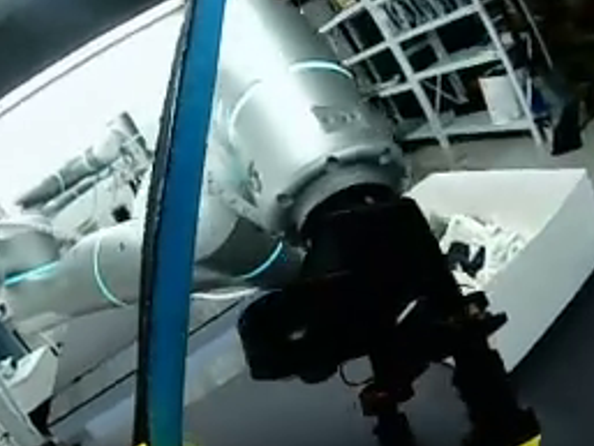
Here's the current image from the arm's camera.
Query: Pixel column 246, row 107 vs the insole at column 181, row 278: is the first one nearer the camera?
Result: No
